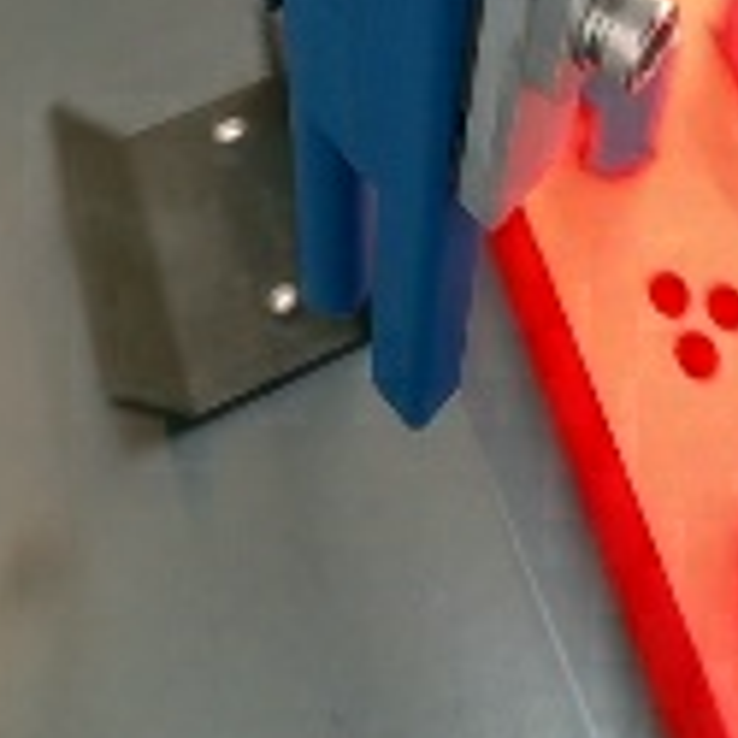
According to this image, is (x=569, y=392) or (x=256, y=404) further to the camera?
(x=256, y=404)

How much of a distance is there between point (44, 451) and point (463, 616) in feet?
0.564

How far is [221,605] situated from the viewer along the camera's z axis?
13.62 inches

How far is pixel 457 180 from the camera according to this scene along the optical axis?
0.136 metres

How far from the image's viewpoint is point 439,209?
14.0 centimetres

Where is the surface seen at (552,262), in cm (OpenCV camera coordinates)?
(6.7, -3.0, 34.0)

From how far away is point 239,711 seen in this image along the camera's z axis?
33.2 centimetres

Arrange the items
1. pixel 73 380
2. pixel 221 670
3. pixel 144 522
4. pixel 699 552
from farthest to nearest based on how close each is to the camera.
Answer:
pixel 73 380 > pixel 144 522 > pixel 221 670 > pixel 699 552

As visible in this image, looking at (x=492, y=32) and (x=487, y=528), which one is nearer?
(x=492, y=32)

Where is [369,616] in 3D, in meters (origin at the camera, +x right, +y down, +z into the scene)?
(0.000, 0.067, 0.344)

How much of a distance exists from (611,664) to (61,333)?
0.788 ft

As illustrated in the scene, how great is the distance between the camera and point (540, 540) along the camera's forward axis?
1.161ft

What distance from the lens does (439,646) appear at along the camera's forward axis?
339 millimetres

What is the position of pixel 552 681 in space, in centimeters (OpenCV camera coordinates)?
(6.4, 8.1, 33.4)

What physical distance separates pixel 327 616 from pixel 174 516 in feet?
0.218

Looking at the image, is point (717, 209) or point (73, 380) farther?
point (73, 380)

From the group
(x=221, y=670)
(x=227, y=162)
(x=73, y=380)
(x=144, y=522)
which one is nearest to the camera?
(x=221, y=670)

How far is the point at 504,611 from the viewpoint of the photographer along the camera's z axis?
0.344 meters

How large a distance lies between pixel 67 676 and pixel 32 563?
0.121 ft

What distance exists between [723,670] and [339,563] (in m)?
0.135

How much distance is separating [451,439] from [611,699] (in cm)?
9.1

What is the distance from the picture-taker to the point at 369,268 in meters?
0.190

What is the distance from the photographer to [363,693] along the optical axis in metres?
0.333
